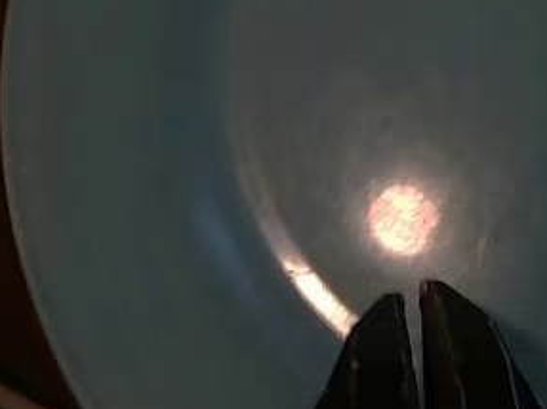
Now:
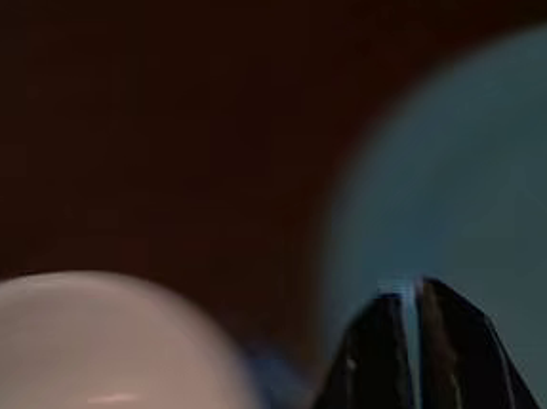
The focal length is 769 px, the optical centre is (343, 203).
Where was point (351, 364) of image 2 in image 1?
on the gripper
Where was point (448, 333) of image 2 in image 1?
on the gripper
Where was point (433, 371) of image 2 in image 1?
on the gripper
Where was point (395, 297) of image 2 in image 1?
on the gripper
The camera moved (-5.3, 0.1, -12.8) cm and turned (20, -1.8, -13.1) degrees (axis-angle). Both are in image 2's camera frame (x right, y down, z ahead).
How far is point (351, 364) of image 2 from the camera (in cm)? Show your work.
Same point in image 1: it moves with the camera, so can't triangulate
Estimated depth ≈ 8.6 cm
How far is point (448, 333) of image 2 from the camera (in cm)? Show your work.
Same point in image 1: it moves with the camera, so can't triangulate
Estimated depth ≈ 8.6 cm
